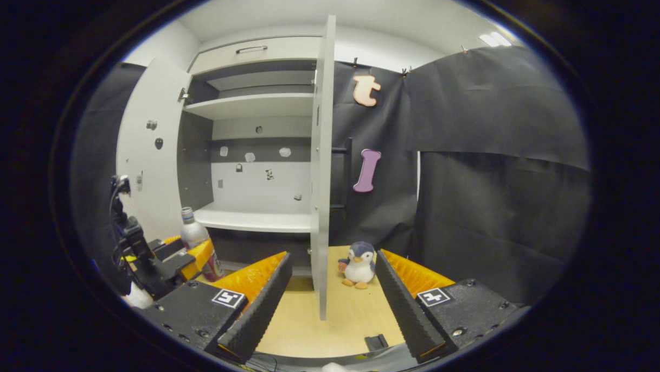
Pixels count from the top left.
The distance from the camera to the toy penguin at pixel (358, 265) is 60.7 centimeters.
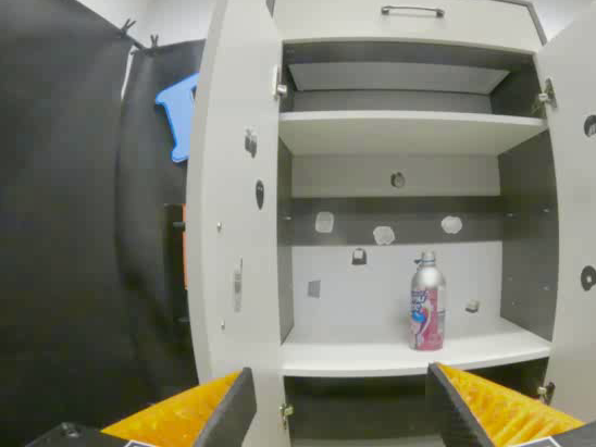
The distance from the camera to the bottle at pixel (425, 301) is 53.6 centimeters.
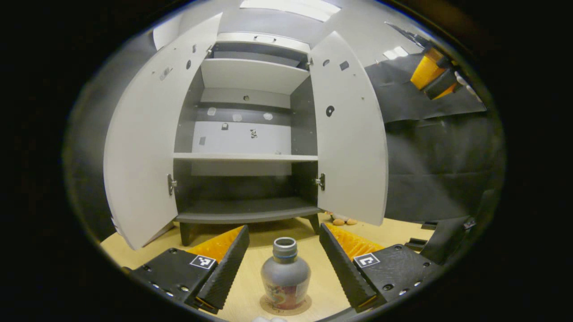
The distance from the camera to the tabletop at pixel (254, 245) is 39.2 centimeters.
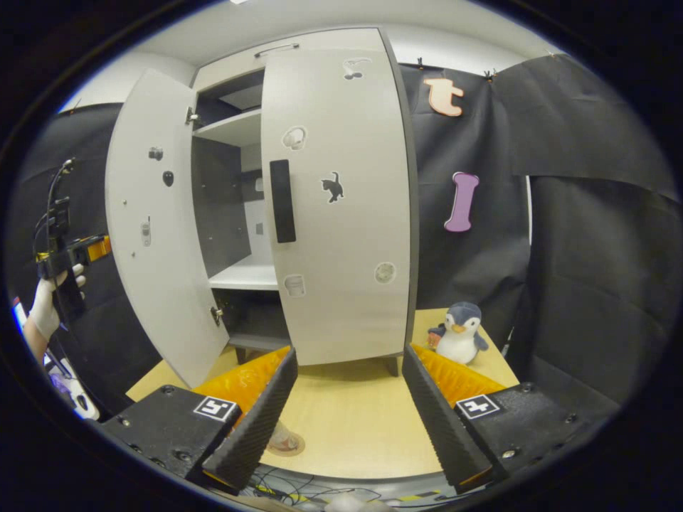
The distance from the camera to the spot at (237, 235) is 64.9 centimeters.
